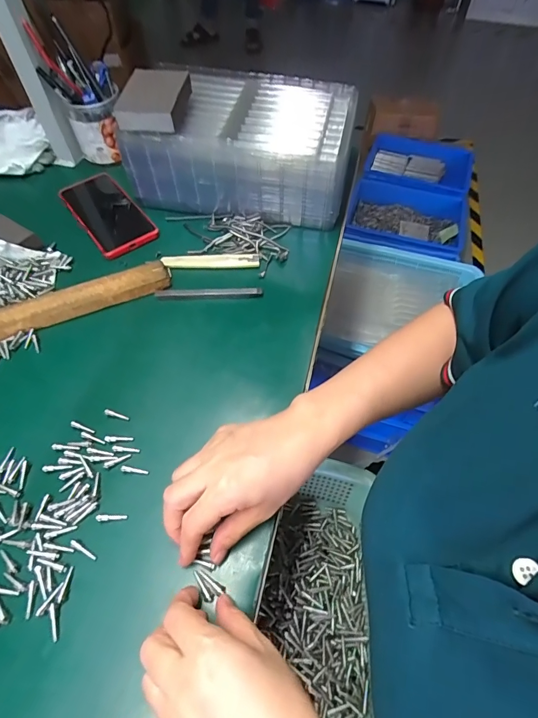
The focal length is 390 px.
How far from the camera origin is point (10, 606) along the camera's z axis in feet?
0.964

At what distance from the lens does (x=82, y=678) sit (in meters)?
0.273

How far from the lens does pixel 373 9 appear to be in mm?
2186

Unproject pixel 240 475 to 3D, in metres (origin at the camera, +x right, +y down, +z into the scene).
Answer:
(-0.021, 0.083, 0.281)

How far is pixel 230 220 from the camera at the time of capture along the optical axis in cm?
51.8

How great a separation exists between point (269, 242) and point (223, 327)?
0.140 metres

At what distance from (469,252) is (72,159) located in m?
1.492

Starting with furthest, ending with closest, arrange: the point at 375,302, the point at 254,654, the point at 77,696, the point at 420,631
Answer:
the point at 375,302, the point at 77,696, the point at 254,654, the point at 420,631

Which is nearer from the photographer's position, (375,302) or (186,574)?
(186,574)

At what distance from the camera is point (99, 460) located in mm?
353

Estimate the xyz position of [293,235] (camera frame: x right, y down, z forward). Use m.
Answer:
(0.032, -0.162, 0.520)

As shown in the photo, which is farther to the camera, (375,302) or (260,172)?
(375,302)

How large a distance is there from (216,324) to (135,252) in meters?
0.160

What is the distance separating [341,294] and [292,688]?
26.44 inches

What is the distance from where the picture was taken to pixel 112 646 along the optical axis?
0.933 ft

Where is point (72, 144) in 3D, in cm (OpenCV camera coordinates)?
(-28.4, -30.9, 56.9)

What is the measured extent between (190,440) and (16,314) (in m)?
0.242

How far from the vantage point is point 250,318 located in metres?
0.444

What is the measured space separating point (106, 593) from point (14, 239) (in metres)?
0.409

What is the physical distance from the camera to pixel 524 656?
6.03 inches

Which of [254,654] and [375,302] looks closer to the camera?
[254,654]

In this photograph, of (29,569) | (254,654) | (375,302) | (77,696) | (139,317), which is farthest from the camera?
(375,302)

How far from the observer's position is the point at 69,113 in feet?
1.745
